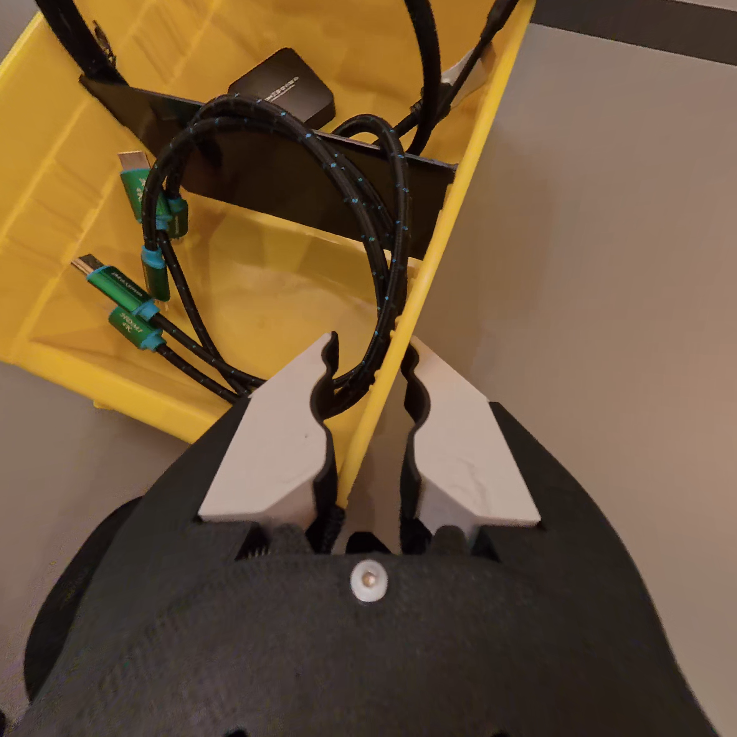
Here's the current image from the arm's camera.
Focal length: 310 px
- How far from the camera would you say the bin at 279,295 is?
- 21 centimeters
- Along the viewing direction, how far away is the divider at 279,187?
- 18 centimeters
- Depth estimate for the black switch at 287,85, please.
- 22 centimeters
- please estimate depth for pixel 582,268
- 19 centimeters
